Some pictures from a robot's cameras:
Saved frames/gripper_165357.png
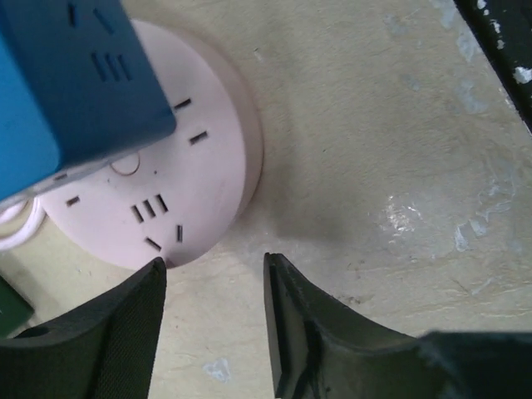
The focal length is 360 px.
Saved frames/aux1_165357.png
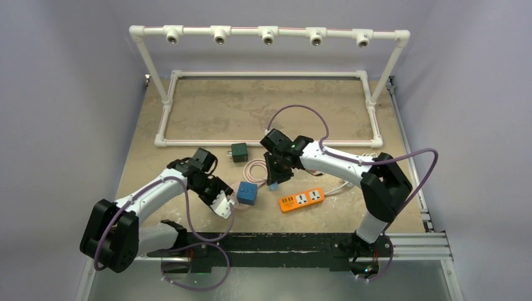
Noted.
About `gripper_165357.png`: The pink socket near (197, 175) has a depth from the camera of 134 millimeters.
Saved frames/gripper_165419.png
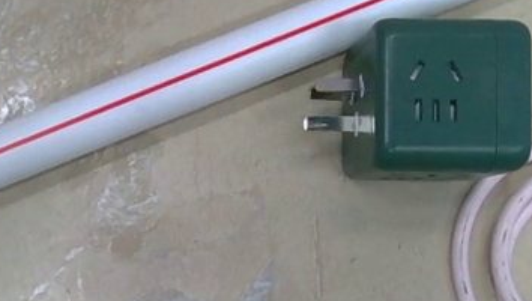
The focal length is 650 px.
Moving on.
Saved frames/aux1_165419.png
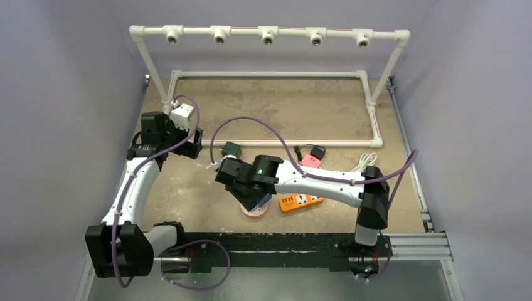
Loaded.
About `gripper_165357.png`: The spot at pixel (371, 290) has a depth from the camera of 166 millimeters.
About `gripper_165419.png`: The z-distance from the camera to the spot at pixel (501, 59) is 253 millimeters.
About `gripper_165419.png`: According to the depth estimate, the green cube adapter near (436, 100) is 249 millimeters from the camera.
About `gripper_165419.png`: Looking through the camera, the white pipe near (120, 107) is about 262 millimeters away.
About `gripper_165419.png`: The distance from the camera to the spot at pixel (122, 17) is 295 millimeters.
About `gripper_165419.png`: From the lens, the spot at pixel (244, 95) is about 297 millimeters away.
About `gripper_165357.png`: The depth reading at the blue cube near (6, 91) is 71 millimeters.
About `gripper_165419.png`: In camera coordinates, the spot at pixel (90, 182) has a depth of 283 millimeters.
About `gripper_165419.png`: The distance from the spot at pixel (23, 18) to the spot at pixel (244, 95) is 106 millimeters.
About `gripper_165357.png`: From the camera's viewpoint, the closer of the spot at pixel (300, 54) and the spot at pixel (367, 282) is the spot at pixel (300, 54).
